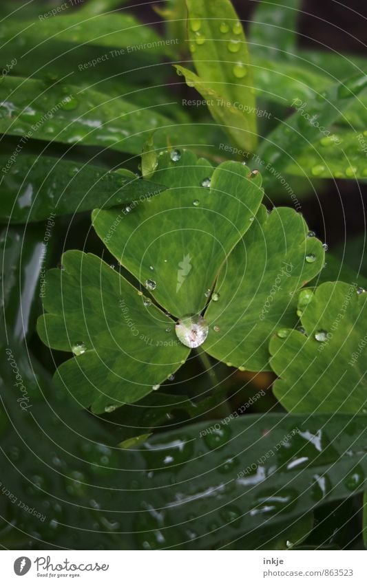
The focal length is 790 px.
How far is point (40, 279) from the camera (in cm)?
12.0
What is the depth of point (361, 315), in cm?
12.1
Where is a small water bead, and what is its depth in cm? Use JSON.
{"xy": [192, 330], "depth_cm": 12.2}
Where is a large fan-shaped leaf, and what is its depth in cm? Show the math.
Location: (184, 229)
Edges: (140, 281), (239, 163)
Apparent size = √((239 - 140)² + (281 - 163)²) = 154 px
Actual size ≈ 2.4 cm
Distance from the camera = focal length · actual size / apparent size = 790 · 2.4 / 154 = 12.3 cm
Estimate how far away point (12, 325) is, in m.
0.12
